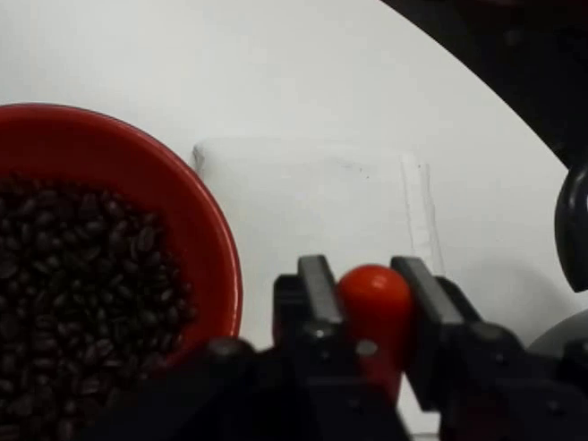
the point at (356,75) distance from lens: 44cm
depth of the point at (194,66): 39cm
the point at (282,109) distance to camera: 40cm
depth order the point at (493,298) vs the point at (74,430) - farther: the point at (493,298)
